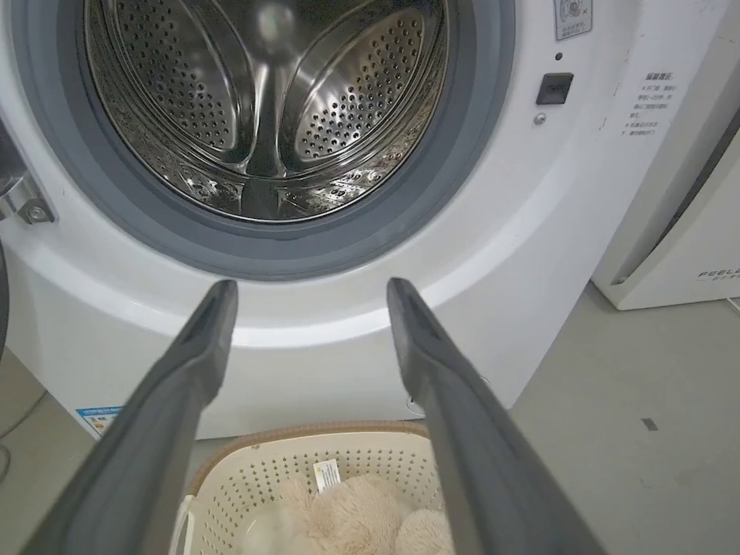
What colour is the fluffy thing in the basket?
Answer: The fluffy thing in the basket is beige.
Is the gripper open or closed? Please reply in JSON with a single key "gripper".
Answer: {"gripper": "open"}
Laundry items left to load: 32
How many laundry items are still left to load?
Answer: 32 items
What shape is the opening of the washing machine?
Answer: The opening of the washing machine is round.
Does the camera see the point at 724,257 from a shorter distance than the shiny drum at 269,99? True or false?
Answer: False.
